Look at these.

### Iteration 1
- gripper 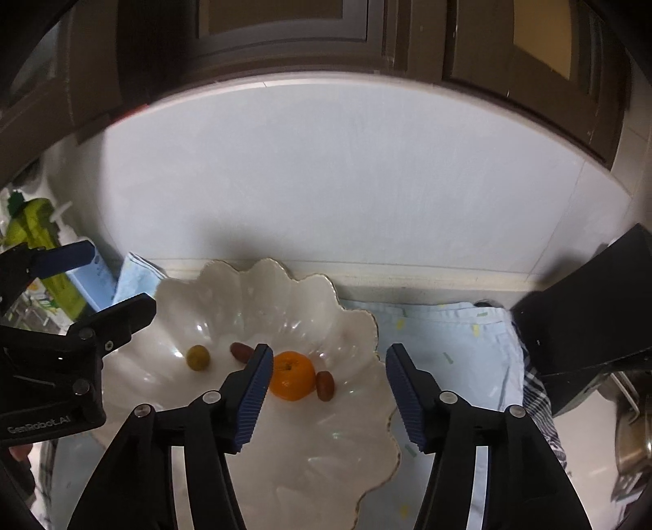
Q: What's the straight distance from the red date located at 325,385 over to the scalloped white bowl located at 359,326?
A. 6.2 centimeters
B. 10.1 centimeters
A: A
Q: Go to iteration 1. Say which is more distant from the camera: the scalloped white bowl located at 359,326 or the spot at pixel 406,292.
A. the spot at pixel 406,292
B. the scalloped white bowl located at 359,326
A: A

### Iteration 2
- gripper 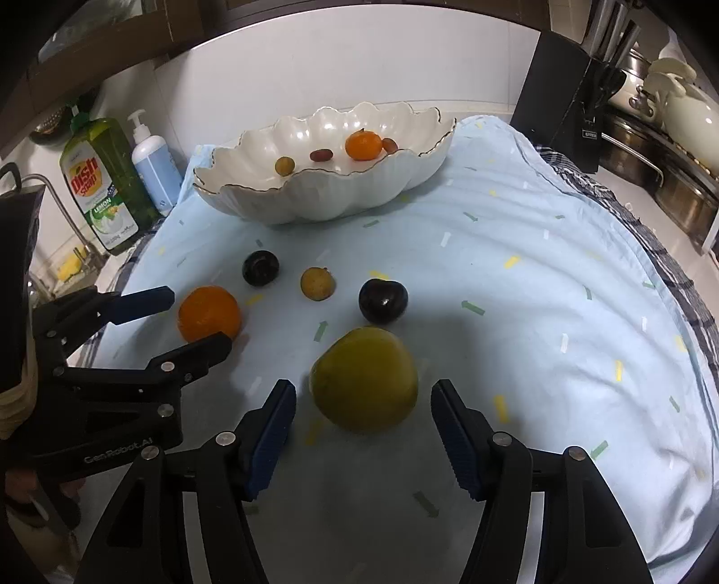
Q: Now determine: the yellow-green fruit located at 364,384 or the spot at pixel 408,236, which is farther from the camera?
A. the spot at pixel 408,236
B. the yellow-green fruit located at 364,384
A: A

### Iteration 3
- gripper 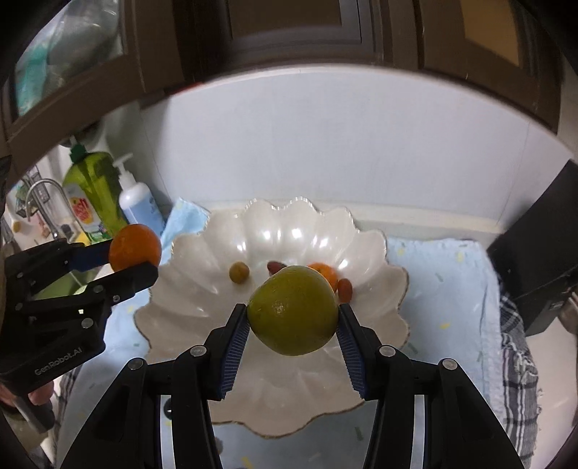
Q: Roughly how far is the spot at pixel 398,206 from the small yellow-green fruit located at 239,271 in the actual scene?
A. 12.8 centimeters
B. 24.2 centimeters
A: B
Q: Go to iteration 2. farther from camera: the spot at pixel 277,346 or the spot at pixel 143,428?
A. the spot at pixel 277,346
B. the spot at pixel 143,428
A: A
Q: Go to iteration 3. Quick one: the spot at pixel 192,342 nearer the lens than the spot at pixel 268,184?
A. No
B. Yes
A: B
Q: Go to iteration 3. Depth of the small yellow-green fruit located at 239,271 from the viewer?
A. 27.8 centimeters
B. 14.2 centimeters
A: A
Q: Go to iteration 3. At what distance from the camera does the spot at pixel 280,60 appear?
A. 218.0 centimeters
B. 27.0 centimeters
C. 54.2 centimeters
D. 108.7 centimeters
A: B
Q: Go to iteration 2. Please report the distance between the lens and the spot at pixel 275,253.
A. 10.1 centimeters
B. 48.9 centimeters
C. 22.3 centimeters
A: C
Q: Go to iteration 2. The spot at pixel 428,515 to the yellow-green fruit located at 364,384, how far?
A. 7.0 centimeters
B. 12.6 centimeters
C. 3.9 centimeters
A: A
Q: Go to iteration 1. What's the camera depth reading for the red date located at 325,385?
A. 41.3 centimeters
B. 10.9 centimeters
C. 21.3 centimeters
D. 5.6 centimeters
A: C
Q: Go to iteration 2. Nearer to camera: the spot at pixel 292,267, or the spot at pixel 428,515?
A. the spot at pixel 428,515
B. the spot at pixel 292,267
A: A
